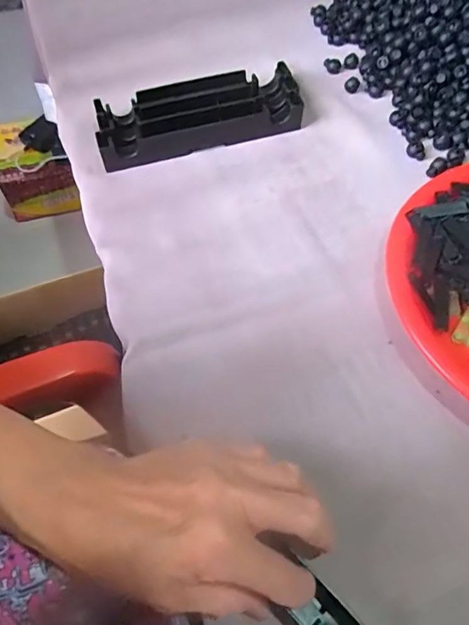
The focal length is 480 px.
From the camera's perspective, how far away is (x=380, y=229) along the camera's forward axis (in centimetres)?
40.3

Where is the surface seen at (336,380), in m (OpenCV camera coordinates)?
(0.071, 0.047, 0.339)

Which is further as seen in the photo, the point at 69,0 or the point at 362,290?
the point at 69,0

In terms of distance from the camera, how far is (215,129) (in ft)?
1.51

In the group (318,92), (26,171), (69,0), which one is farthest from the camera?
(26,171)

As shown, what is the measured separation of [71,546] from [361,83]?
50.4cm

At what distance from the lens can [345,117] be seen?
1.641ft

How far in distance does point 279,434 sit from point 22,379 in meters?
0.20

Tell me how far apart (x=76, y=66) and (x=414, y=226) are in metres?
0.42

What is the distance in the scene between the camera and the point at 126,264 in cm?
39.7

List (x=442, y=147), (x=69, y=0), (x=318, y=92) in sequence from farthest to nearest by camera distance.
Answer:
(x=69, y=0)
(x=318, y=92)
(x=442, y=147)

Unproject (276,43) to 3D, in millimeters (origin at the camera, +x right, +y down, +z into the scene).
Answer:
(52, -327, 588)

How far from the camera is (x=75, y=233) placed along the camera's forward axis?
1212 mm

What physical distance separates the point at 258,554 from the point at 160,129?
37.0 cm

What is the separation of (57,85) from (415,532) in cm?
55.4

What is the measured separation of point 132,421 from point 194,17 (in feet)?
1.69

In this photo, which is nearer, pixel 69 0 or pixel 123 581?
pixel 123 581

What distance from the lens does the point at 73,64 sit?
0.55 m

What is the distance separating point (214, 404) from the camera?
1.085 feet

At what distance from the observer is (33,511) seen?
23.0 cm

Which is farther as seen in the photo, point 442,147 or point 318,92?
point 318,92

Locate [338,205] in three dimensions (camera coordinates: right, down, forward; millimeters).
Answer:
(92, -94, 428)

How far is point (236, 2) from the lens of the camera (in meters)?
0.62
